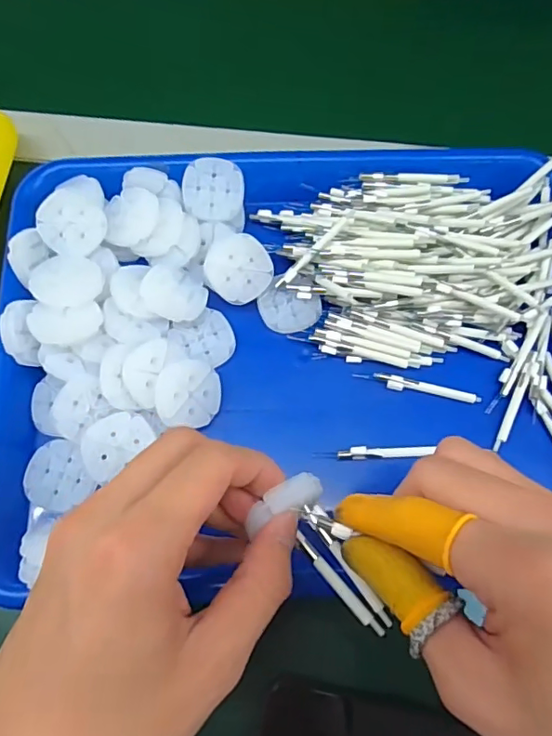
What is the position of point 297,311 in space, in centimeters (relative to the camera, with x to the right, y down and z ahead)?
(1.2, -3.2, 30.3)

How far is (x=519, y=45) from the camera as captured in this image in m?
0.548

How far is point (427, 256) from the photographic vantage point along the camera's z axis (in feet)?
0.953

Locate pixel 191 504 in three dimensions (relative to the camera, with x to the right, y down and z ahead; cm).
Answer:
(-2.8, 4.5, 17.4)

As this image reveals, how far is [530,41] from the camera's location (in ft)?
1.790

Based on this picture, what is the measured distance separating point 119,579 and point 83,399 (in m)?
0.133

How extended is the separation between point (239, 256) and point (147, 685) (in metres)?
0.205

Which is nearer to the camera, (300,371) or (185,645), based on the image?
(185,645)

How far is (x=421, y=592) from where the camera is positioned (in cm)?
19.1

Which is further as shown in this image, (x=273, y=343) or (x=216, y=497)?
(x=273, y=343)

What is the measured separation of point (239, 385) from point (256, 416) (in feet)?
0.065

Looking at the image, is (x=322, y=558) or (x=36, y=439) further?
(x=36, y=439)

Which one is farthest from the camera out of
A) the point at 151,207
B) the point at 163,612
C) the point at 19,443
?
the point at 151,207

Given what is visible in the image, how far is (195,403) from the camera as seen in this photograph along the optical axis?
273 millimetres

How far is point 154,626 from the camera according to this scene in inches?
6.44

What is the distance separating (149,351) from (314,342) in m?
0.092

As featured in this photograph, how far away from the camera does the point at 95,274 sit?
287mm

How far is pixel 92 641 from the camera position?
6.15 inches

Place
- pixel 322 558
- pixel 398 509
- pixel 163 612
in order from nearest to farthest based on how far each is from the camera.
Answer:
pixel 163 612, pixel 398 509, pixel 322 558

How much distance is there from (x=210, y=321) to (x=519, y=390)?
0.176 m

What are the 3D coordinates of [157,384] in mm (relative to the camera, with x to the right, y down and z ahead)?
(-59, 8, 266)

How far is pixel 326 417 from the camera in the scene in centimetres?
29.0

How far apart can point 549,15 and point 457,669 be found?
24.08 inches
